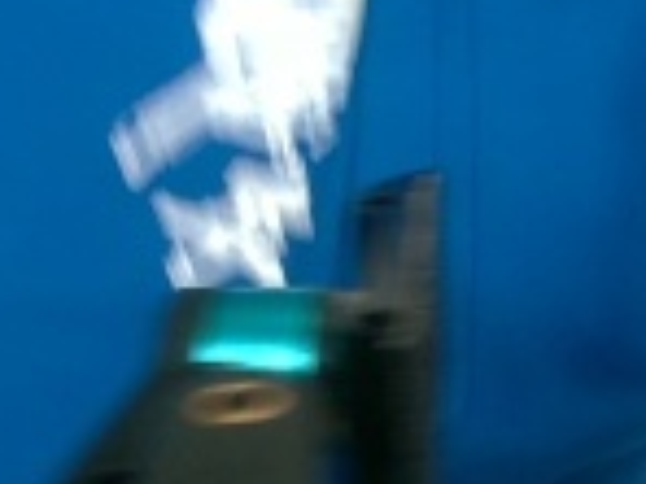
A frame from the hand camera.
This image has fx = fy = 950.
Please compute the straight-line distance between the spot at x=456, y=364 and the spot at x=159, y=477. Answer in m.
Somewhere around 0.072 meters.
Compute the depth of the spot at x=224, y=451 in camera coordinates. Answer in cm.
About 6.7 centimeters.
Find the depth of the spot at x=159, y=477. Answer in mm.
About 65 millimeters from the camera.
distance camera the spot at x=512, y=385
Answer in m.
Maybe 0.126 meters.
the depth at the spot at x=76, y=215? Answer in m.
It's about 0.161 meters away.
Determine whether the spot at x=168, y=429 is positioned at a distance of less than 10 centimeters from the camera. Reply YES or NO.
YES
